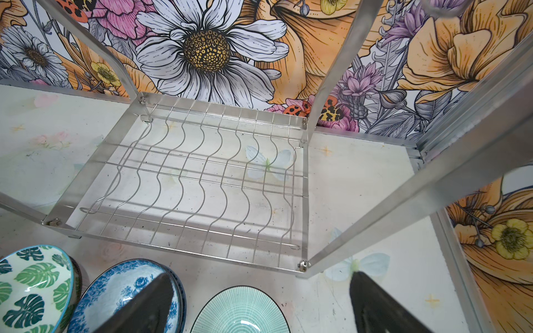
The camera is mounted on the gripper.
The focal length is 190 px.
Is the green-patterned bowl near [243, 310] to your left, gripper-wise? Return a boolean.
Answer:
true
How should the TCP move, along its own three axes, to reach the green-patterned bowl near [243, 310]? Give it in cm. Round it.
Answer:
Move 2 cm to the left, 16 cm down and 8 cm forward.
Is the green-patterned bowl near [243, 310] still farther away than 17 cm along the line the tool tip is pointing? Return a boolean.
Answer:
false
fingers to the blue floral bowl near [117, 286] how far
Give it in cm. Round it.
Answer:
24 cm from the fingertips.
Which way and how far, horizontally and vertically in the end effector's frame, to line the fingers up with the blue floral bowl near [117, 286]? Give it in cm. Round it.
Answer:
To center the blue floral bowl near [117, 286] on the tool axis, the gripper moves 18 cm to the left and 13 cm down.
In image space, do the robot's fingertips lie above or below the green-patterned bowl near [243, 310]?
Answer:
The robot's fingertips appear above the green-patterned bowl near [243, 310] in the picture.
